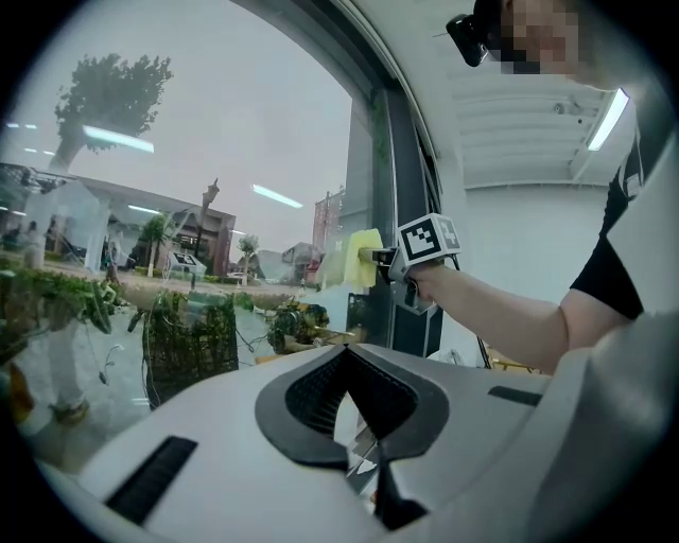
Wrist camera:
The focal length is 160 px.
> please estimate depth for the spot at (480,176)
Give it in mm. Reply in plain English.
The depth is 1694 mm.
> How far apart, point to point, are the cloth at (359,261) and the spot at (209,203)? Give it in mm. Reply in plain English.
332 mm
> Estimate the distance that separates the spot at (383,144) and the spot at (348,278). Give it in mm. Reply in plain English.
Somewhere around 742 mm.
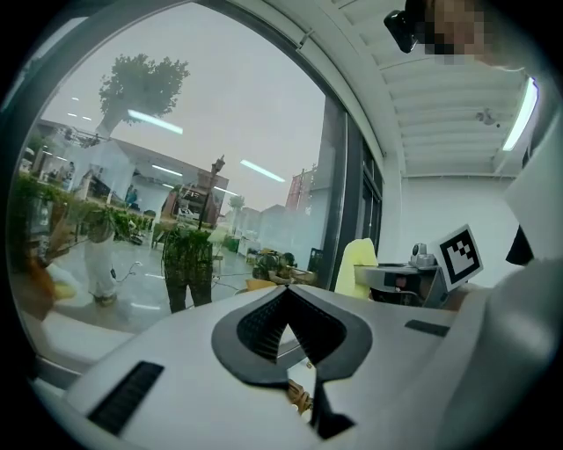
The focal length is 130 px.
> please estimate depth for the cloth at (356,266)
Give it in mm. Reply in plain English.
The depth is 183 mm.
> How far apart, point to point, are the cloth at (356,266) and the spot at (196,217)? Give it in mm. Reply in plain English.
532 mm
> Estimate the distance that separates the spot at (390,199) and the spot at (299,253). Give it in mm. Reply in plain English.
Somewhere around 1494 mm.
